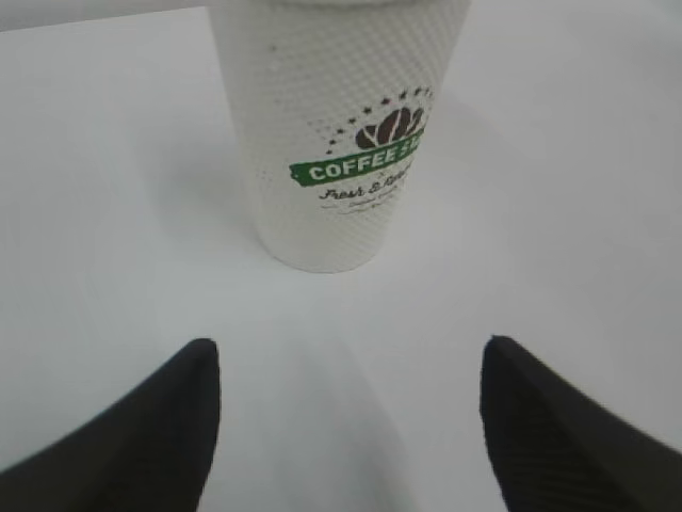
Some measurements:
(1) depth of the surface at (343, 26)
[cm] Reply in plain English.
Solution: That's 12.6 cm.
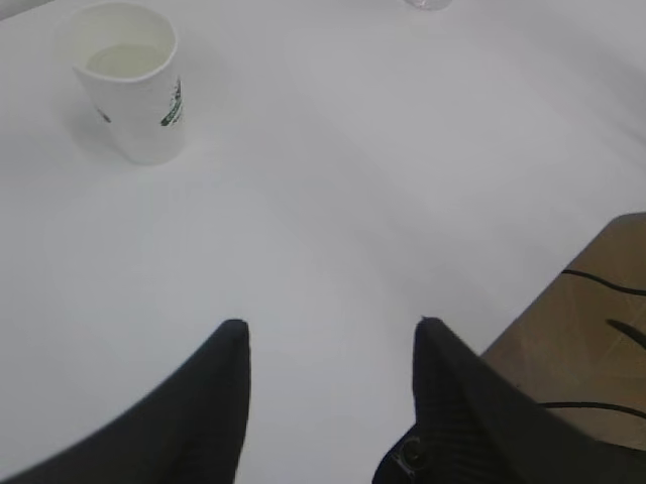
(2) depth of the surface at (325, 350)
[cm] Reply in plain English.
Solution: That's 38.2 cm.
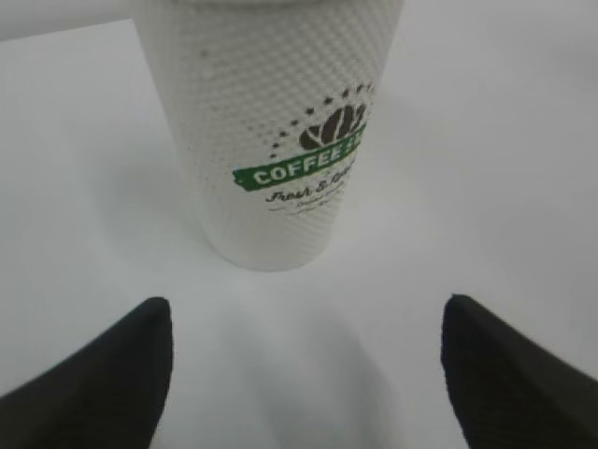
(3) depth of the surface at (109, 119)
[cm] Reply in plain English.
Solution: That's 25.3 cm.
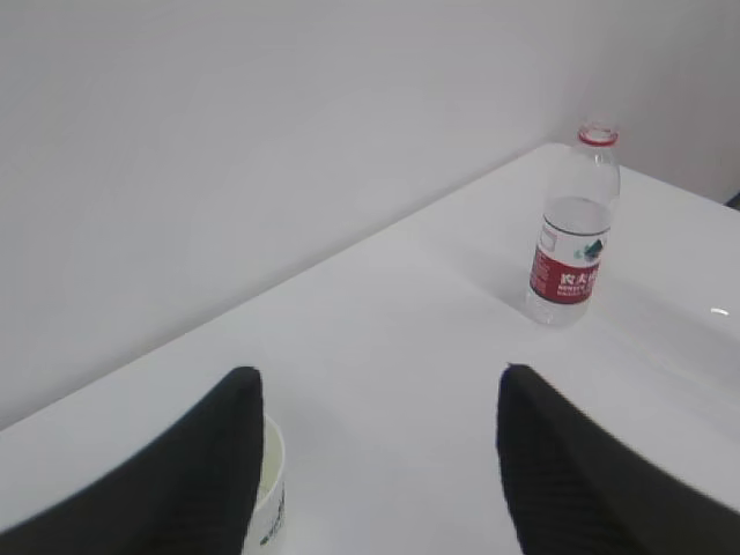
(4) depth of the surface at (232, 132)
[cm] Reply in plain English.
Solution: That's 55.2 cm.
